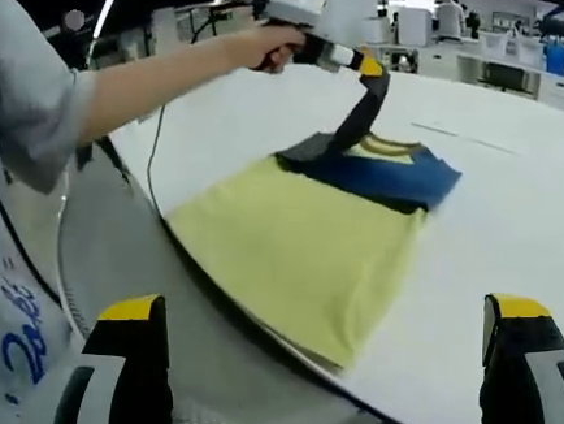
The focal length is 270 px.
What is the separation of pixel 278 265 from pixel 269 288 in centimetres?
3.4

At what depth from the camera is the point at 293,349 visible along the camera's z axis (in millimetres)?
248

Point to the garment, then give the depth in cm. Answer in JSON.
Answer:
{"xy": [317, 237], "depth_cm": 36.0}

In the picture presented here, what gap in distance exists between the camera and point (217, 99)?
108.3 centimetres

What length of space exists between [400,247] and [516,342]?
0.264 m

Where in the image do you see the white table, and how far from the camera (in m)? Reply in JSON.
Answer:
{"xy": [538, 217], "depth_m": 0.283}

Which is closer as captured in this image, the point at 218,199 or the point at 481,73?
the point at 218,199

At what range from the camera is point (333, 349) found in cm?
23.4

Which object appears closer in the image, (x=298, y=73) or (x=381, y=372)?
(x=381, y=372)

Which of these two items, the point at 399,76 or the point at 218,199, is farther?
the point at 399,76

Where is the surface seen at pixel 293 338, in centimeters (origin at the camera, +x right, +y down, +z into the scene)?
(0.7, 12.6, 25.2)

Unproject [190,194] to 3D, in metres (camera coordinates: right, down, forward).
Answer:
(-0.176, -0.030, 0.507)

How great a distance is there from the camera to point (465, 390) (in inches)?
6.49

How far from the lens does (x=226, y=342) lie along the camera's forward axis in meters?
0.268

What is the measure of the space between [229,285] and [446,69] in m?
2.538

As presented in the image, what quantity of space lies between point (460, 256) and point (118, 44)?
6.677 metres

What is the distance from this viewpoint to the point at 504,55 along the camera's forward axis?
1442 mm

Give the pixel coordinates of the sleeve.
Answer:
(350, 124)

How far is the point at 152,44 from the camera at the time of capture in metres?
4.862

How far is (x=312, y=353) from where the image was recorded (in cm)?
23.7
